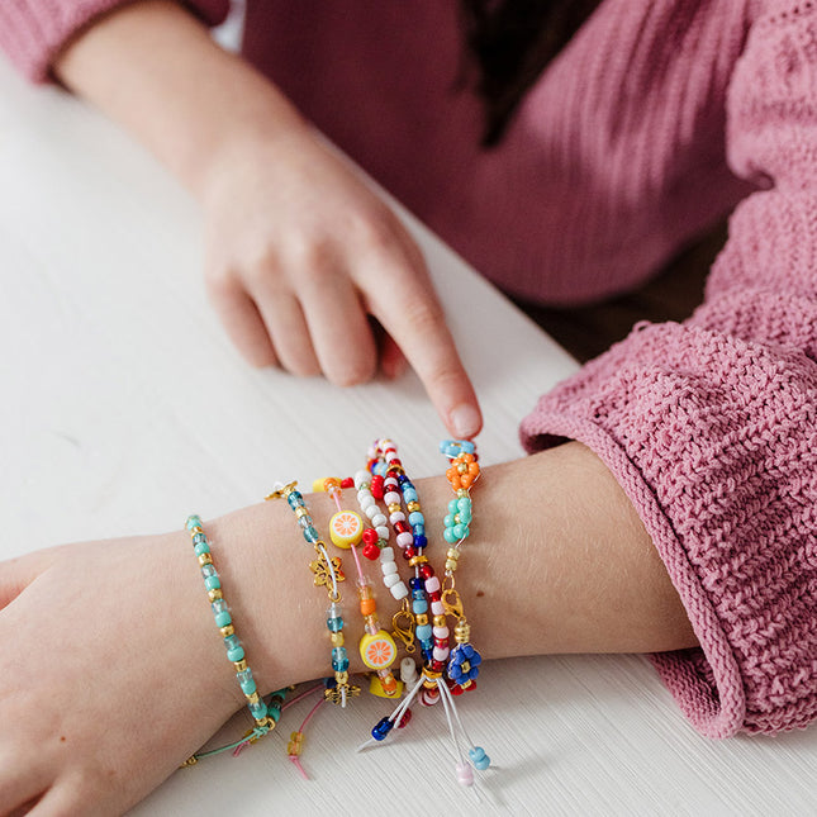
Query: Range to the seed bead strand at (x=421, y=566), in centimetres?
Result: 27.3cm, roughly.
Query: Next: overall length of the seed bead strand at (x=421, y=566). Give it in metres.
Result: It's about 0.062m long.
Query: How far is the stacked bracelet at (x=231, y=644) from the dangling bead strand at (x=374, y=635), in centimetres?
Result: Approximately 3.3cm.
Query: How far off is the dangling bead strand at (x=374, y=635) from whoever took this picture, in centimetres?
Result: 27.2cm, roughly.
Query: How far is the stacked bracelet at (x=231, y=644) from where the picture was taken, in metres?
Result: The stacked bracelet at (x=231, y=644) sits about 0.266m away.
